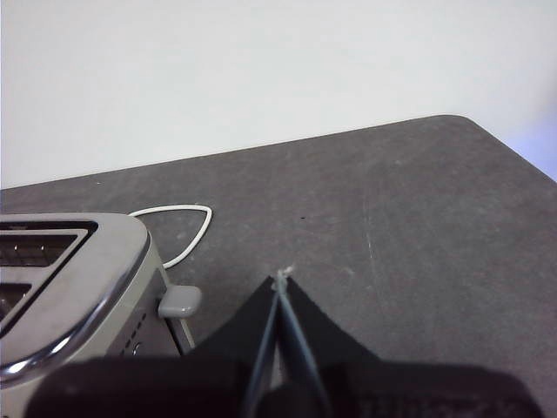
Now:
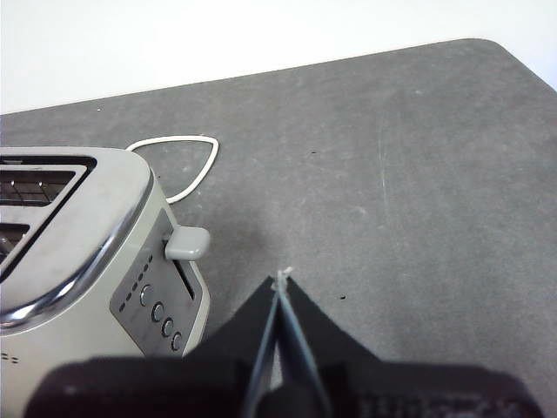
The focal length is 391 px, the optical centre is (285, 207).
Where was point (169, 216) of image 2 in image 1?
[163, 276]
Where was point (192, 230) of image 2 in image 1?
[185, 288]
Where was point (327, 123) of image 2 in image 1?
[315, 191]
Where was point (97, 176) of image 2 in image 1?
[97, 238]
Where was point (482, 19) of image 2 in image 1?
[452, 98]
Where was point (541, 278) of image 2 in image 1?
[526, 333]
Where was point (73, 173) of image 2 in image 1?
[75, 236]
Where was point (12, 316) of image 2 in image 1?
[7, 371]
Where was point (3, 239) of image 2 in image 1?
[3, 301]
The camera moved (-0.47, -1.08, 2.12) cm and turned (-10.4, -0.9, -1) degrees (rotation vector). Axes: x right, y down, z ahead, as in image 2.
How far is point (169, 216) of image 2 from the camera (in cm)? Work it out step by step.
In image 1: (163, 276)
Lens distortion: small
With the camera's turn undone = (163, 276) rotated by (10.4, 0.9, 1) degrees = (171, 202)
Disparity in y = 202 - 216 = -14 px
Pixels from centre = 202 - 207 = -5 px
Depth = (focal length × move down - pixels from centre × move ahead) / disparity = (391 × (-1.08) - (-5) × 2.12) / (-14) = (-422.28 - (-10.6)) / (-14) = -411.68 / (-14) = 29.4 cm
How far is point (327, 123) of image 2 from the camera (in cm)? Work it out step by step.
In image 1: (315, 191)
Lens distortion: small
With the camera's turn undone = (315, 191) rotated by (10.4, 0.9, 1) degrees = (323, 119)
Disparity in x = 323 - 327 = -4 px, too small to triangulate
Depth by eye ≈ 60.2 cm
